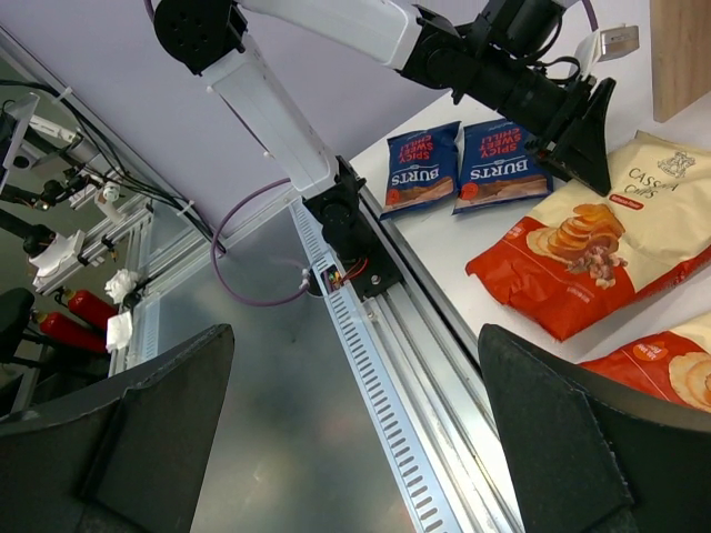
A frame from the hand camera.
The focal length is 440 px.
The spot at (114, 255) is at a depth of 125.9cm.
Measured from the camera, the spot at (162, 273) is 98.3cm away.
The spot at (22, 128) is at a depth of 64.8cm.
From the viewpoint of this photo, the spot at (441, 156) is 69.4cm away.
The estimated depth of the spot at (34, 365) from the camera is 201.9cm.
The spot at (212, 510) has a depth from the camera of 53.1cm.
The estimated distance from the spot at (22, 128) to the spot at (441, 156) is 64.1cm.
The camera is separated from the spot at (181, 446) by 10.5cm.
